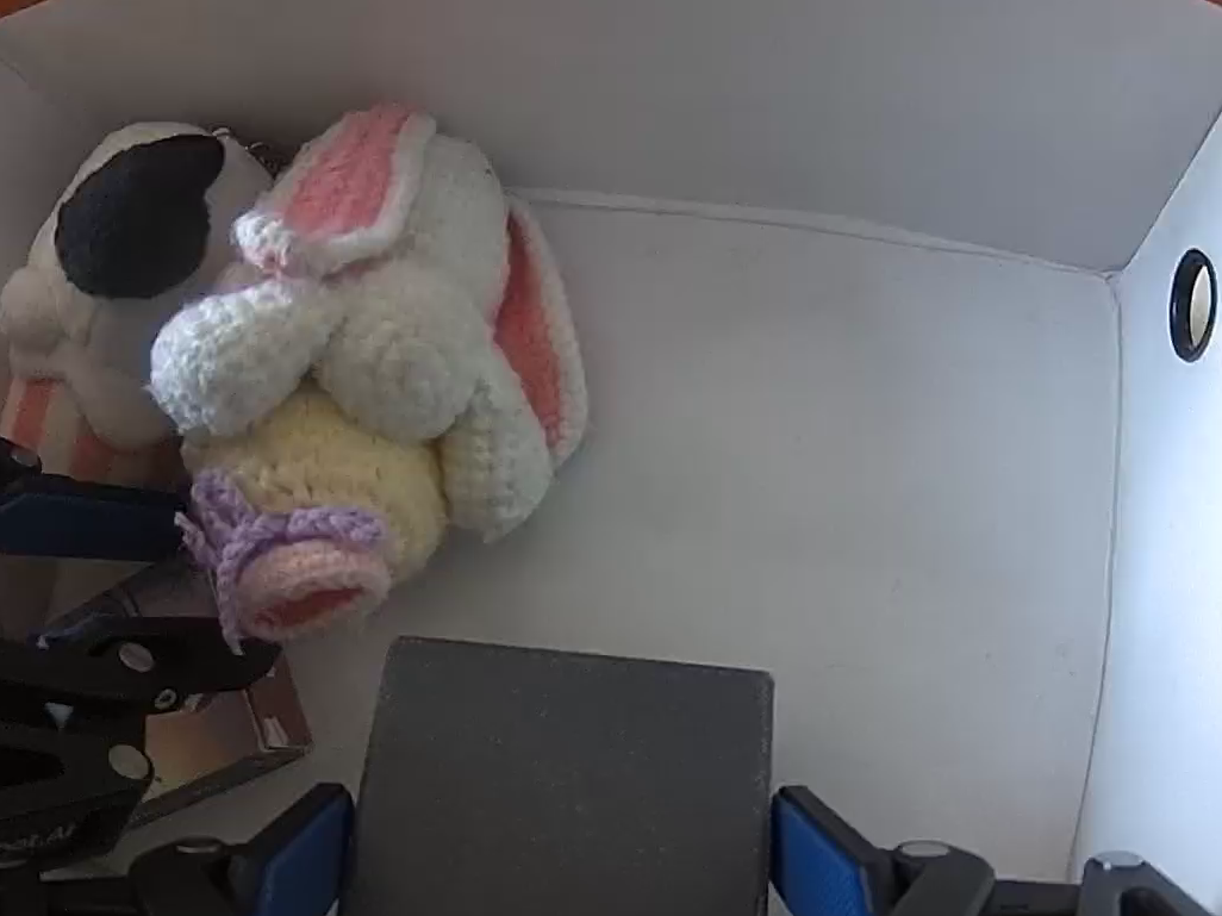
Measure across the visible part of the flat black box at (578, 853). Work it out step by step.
True size ≈ 6.3 cm
Endpoints: (353, 832), (770, 872)
Size in the image = √((770 - 353)² + (872 - 832)²) = 419 px
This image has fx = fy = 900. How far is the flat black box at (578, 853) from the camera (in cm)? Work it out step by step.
Distance = focal length · true size / size in the image = 900 · 6.3 / 419 = 13.5 cm
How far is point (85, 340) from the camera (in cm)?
16.7
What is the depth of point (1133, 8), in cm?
10.0
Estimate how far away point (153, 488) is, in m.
0.195
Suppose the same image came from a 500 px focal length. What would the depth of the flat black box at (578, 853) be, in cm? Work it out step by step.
Distance = focal length · true size / size in the image = 500 · 6.3 / 419 = 7.5 cm
